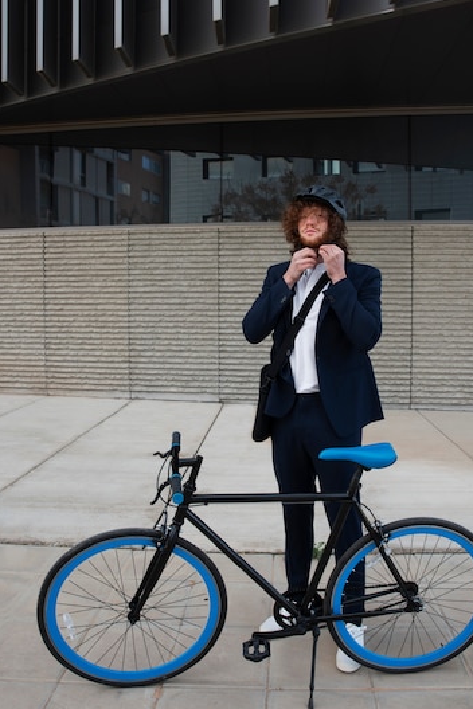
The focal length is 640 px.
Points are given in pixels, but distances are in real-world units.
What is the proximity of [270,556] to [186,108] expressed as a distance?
23.3 feet

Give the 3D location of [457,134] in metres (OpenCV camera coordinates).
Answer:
(3.00, -2.98, 8.55)

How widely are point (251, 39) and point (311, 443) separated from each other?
5.58 metres

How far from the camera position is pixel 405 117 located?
8.67 m

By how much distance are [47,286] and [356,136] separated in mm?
4767

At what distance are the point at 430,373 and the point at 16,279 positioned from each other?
582 cm

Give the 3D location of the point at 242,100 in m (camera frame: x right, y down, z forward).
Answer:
(0.08, -3.47, 8.65)

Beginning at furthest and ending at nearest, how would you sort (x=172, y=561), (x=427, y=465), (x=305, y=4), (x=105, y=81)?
(x=105, y=81), (x=305, y=4), (x=427, y=465), (x=172, y=561)

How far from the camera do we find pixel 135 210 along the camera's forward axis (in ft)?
29.9

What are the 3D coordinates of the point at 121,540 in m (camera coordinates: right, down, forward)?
(-0.41, 0.66, 2.29)

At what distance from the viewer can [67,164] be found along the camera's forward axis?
9.50 m

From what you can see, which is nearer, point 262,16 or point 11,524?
point 11,524

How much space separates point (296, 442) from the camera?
2596 millimetres

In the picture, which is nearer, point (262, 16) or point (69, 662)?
point (69, 662)

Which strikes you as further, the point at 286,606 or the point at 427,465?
the point at 427,465

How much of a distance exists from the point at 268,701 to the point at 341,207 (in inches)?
74.5

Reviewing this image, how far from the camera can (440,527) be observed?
2381mm

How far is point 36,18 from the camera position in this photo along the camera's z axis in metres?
7.71

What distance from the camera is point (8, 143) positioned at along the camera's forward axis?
9.84 metres

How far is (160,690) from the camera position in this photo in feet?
7.94

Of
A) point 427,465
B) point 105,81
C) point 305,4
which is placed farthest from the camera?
point 105,81

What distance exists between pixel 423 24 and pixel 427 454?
4435 mm

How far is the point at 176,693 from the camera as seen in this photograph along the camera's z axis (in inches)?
94.7
